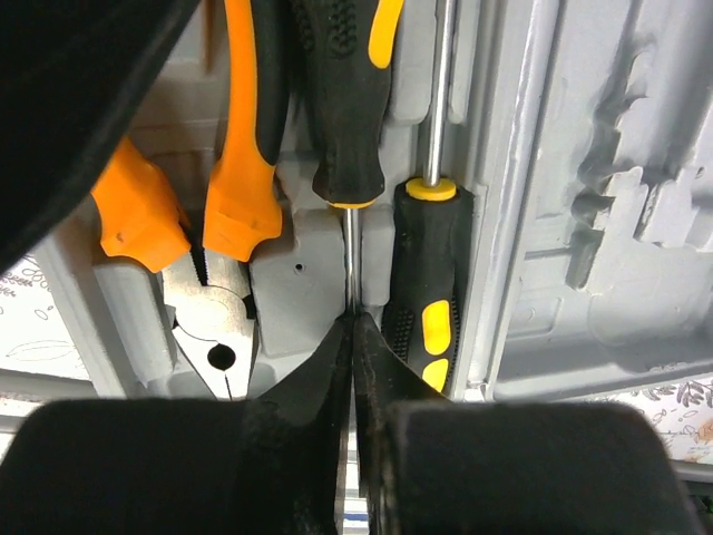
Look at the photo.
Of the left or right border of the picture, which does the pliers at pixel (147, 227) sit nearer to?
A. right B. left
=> B. left
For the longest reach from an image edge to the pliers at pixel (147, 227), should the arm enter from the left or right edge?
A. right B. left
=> A. right
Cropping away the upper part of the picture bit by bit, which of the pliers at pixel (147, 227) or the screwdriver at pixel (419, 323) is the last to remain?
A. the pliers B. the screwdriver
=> B. the screwdriver
